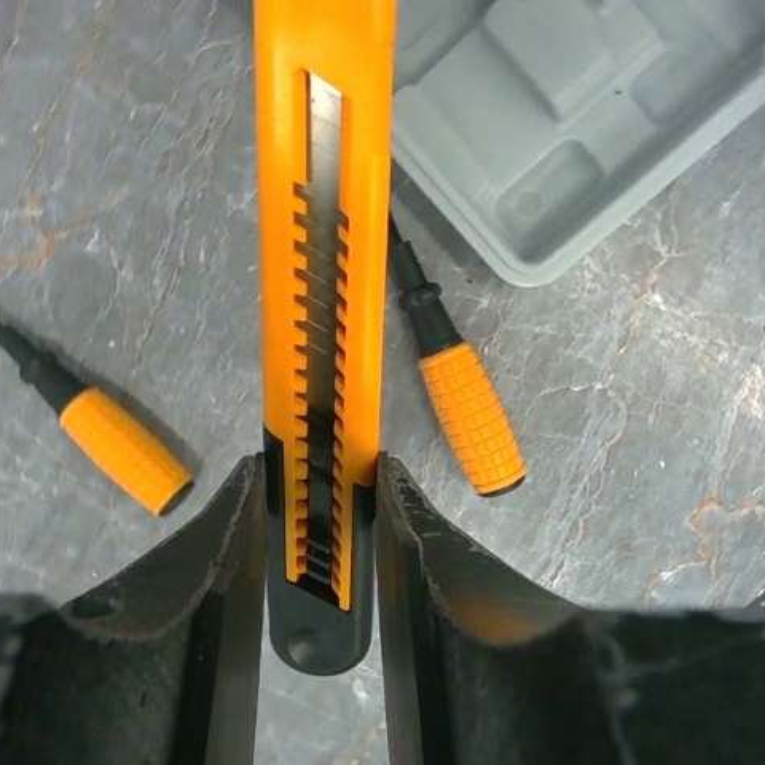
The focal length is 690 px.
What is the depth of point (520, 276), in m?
0.229
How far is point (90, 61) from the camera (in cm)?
25.6
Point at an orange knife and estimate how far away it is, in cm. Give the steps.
Position in the image: (322, 239)
Opposite edges: (262, 337), (383, 337)
Span in pixels = 383 − 262 = 121 px
True span ≈ 2.3 cm
Depth = focal length × true span / span in pixels = 690 × 2.3 / 121 = 13.1 cm
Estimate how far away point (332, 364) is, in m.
0.136
